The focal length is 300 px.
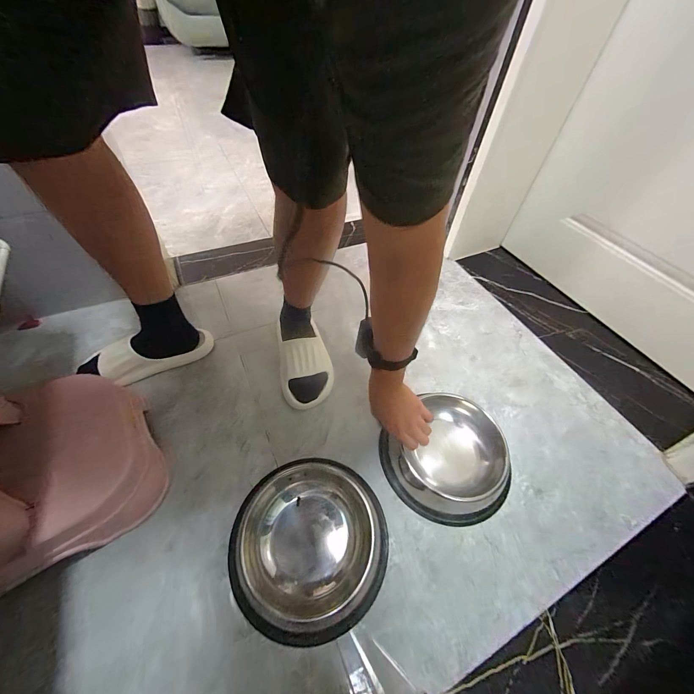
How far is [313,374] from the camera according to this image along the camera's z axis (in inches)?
27.90

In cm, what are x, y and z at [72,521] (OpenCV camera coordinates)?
(-41.5, 26.4, 46.1)

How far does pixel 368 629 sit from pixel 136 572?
0.40 m

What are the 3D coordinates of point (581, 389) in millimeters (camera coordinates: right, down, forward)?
(585, 107, 761)

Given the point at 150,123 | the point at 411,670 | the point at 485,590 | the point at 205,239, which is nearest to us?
the point at 411,670

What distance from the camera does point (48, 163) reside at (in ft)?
1.42

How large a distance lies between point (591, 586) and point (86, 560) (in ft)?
2.96

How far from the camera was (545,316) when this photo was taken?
945mm

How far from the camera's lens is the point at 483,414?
2.156ft

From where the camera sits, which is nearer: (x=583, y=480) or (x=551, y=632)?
(x=551, y=632)

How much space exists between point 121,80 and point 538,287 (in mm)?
1140

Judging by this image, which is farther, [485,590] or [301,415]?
[301,415]

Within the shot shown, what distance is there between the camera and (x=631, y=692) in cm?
45.8

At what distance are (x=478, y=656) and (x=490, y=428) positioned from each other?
364mm

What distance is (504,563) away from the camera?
0.54 metres

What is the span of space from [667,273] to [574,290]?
221mm

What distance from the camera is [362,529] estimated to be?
0.52 m

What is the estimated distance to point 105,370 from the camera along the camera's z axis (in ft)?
2.21

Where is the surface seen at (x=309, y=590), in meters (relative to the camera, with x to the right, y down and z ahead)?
(-0.059, 0.380, 0.475)

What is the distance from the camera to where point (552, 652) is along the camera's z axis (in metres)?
0.48

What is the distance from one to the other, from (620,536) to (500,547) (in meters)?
0.23

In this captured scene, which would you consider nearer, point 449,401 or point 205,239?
point 449,401

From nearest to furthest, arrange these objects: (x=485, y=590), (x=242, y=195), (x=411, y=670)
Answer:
(x=411, y=670)
(x=485, y=590)
(x=242, y=195)
